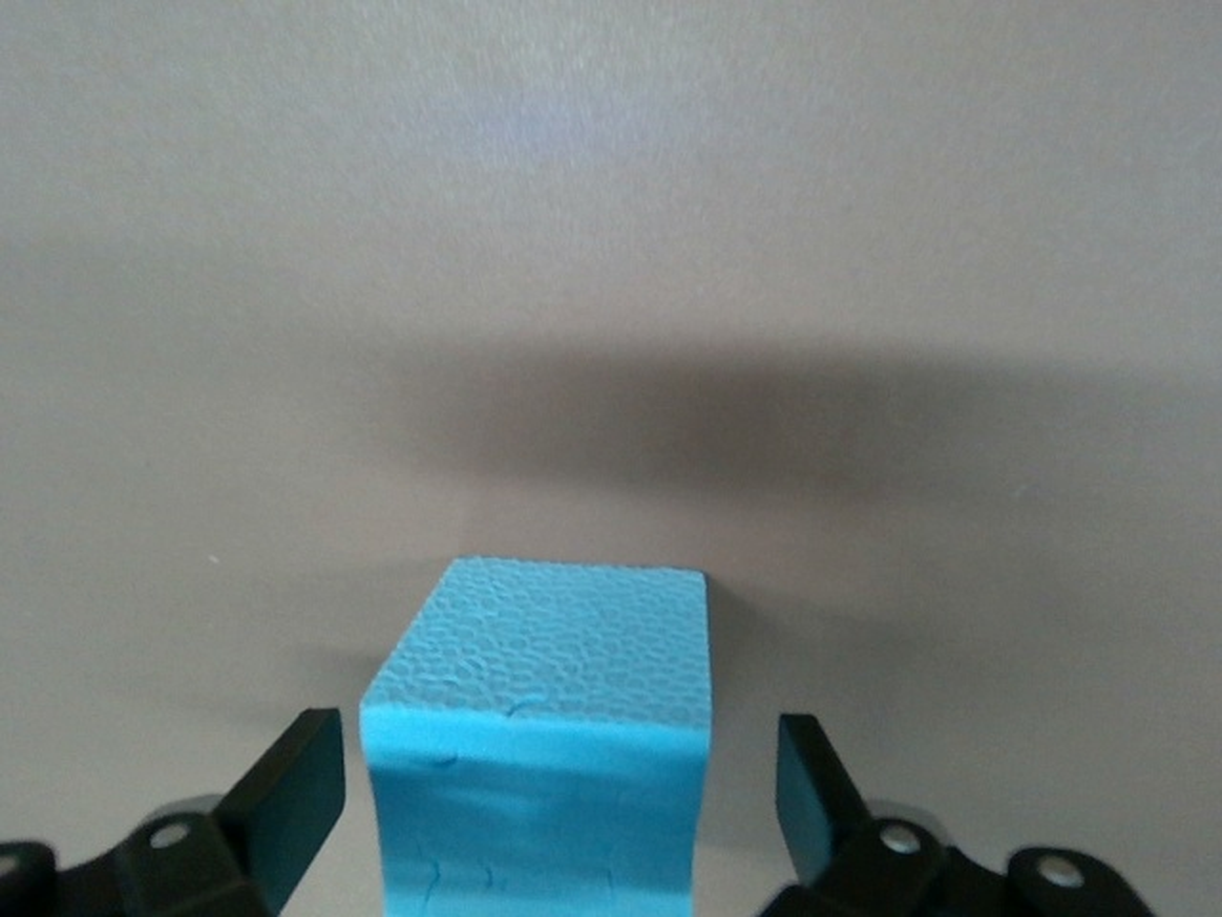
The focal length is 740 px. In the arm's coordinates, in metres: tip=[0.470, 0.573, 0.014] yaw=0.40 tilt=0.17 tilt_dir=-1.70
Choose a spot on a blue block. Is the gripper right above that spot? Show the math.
Blue block: pixel (537, 717)
Going straight down, the gripper lands at: (567, 730)
Gap right in the image ≈ 0.000 m
Gap up in the image ≈ 0.025 m
Image right, in the arm's axes = (cos(yaw), sin(yaw)) = (cos(0.40), sin(0.40)) = (0.921, 0.389)
Image up, in the arm's axes = (-sin(yaw), cos(yaw)) = (-0.389, 0.921)
Move = gap right · image right + gap up · image up = 0.000 · (0.921, 0.389) + 0.025 · (-0.389, 0.921) = (-0.010, 0.023) m
Target = tip + move = (0.470, 0.573) + (-0.010, 0.023) = (0.460, 0.596) m
Distance to move = √((-0.010)² + 0.023²) = 0.025 m
Lined up (within 0.02 m)? 0.025 ≥ 0.02, so no
